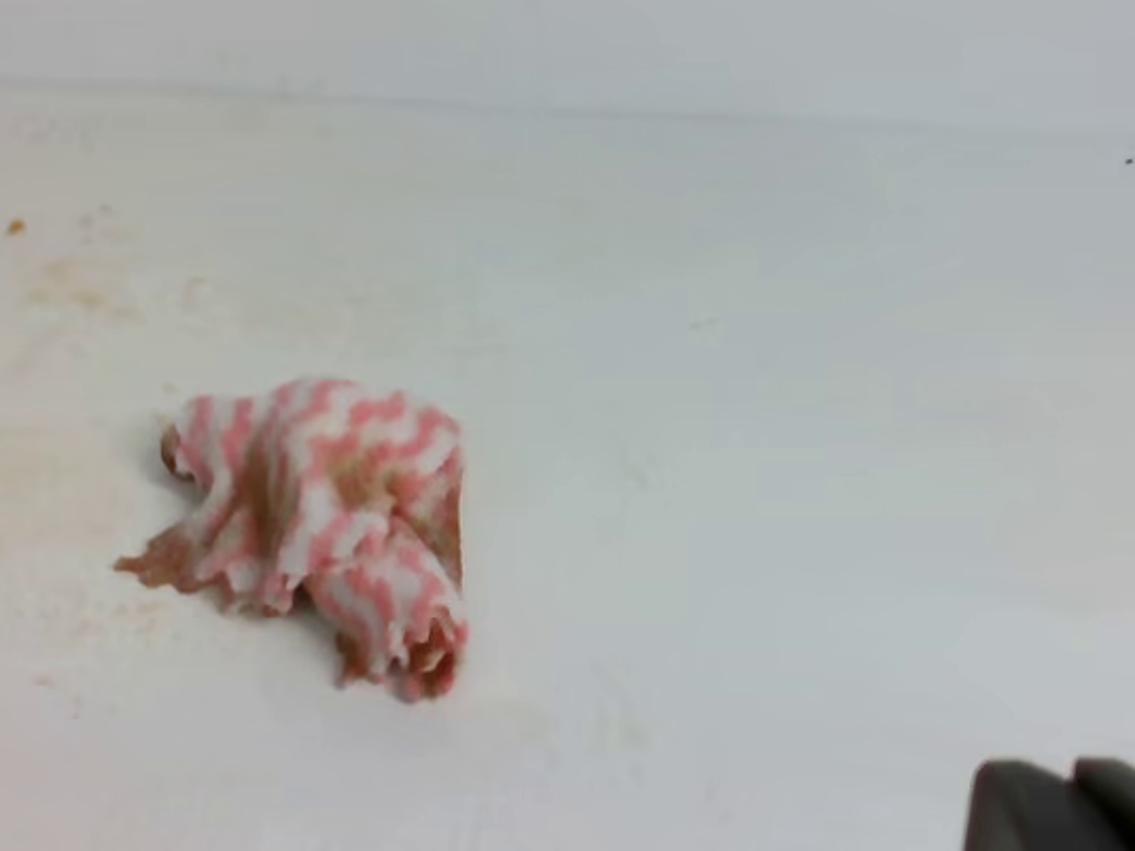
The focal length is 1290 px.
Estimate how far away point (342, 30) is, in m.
0.595
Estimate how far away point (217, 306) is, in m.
0.478
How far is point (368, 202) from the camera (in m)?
0.541
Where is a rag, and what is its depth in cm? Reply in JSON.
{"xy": [315, 520], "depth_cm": 35.2}
